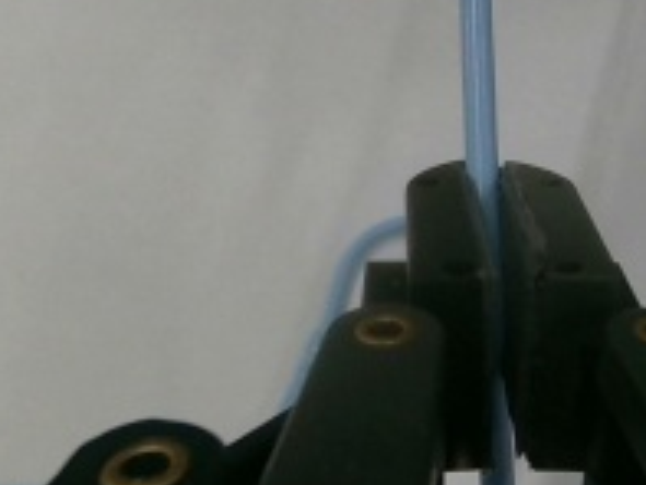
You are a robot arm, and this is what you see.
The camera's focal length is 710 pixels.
Query: How far is the point at <254, 162> from me, looking through this camera (mm)?
Result: 237 millimeters or so.
Query: Let me know the depth of the point at <323, 221>. Answer in mm.
Result: It's roughly 224 millimeters from the lens.
Query: At what distance from the camera does the point at <598, 116> appear (mm)?
Result: About 223 millimeters from the camera.
